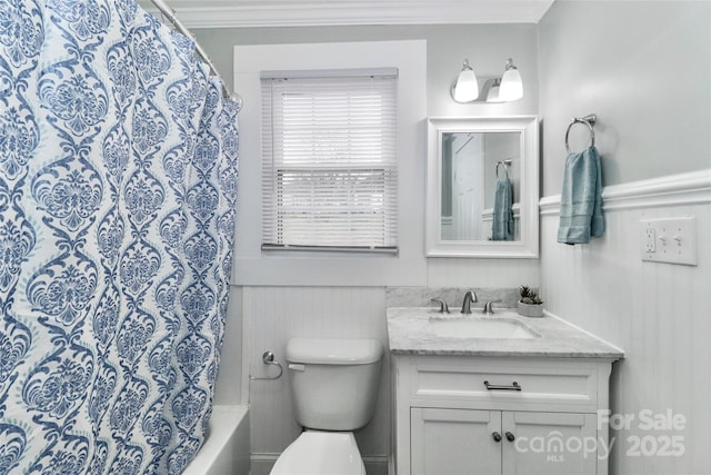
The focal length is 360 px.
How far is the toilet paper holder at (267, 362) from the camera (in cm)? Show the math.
Opposite edges: (249, 375), (282, 375)
Real span ≈ 16.8 cm
Span in the image = 282 - 249 = 33 px
Depth = focal length * real span / span in the image = 360 * 16.8 / 33 = 183.3 cm
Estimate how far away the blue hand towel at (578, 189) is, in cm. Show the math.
Opposite edges: (585, 149), (585, 243)
Real span ≈ 34.5 cm
Span in the image = 243 - 149 = 94 px
Depth = focal length * real span / span in the image = 360 * 34.5 / 94 = 132.1 cm
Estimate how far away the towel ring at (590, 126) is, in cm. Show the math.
Opposite edges: (595, 114), (567, 152)
Real span ≈ 17.7 cm
Span in the image = sqrt((595 - 567)^2 + (152 - 114)^2) = 47 px
Depth = focal length * real span / span in the image = 360 * 17.7 / 47 = 135.6 cm
